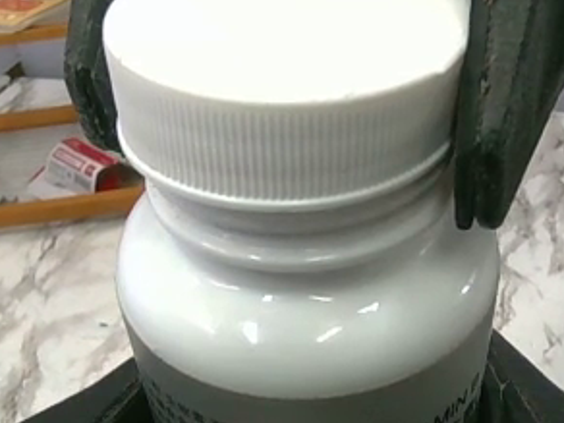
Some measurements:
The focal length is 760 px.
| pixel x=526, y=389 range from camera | 103 mm. |
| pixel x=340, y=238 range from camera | 78 mm. |
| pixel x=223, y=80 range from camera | 70 mm. |
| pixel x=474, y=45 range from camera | 73 mm. |
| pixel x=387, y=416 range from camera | 87 mm. |
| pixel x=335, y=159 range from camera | 70 mm. |
